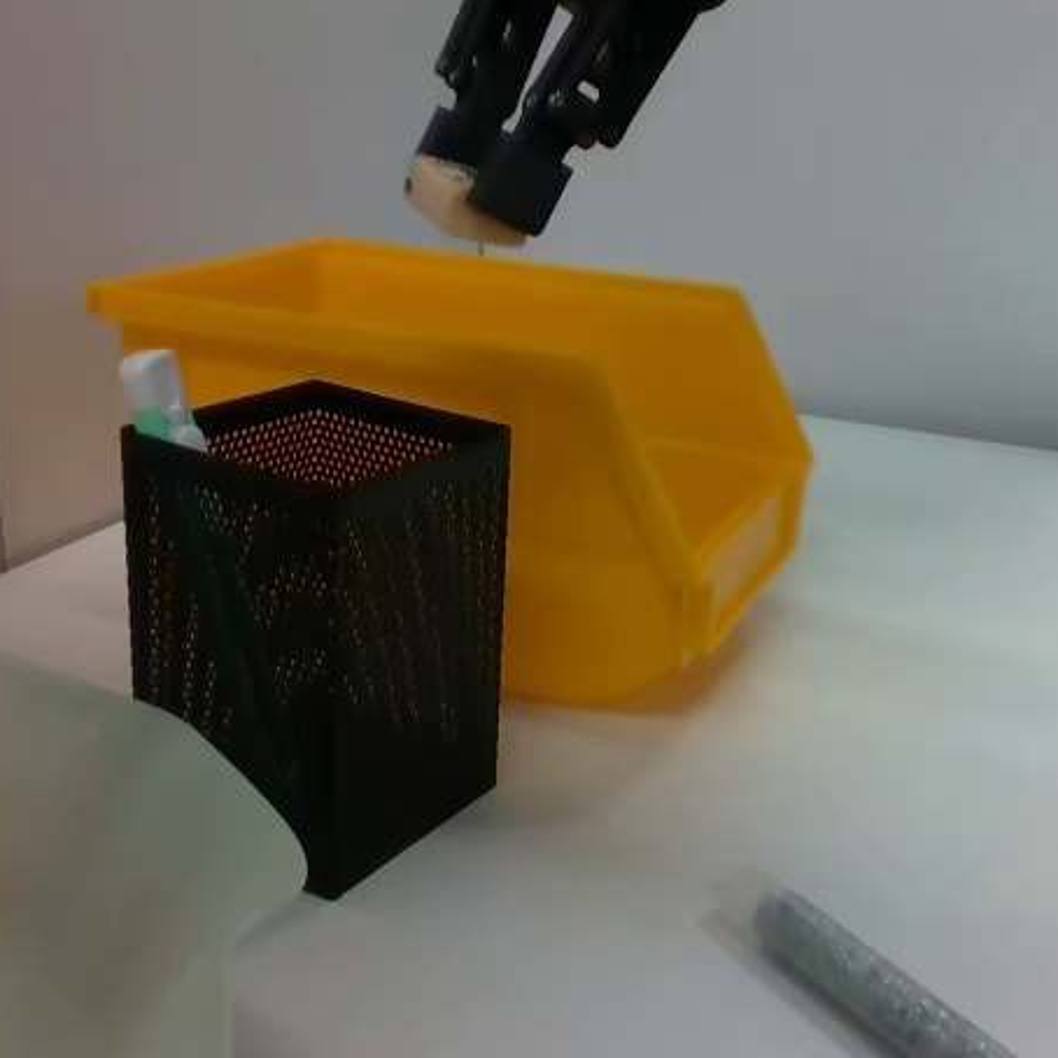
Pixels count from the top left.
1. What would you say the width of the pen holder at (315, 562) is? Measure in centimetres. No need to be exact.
9 cm.
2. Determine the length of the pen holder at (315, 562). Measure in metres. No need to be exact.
0.14 m.
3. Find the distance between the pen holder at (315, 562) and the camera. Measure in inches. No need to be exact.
13 in.
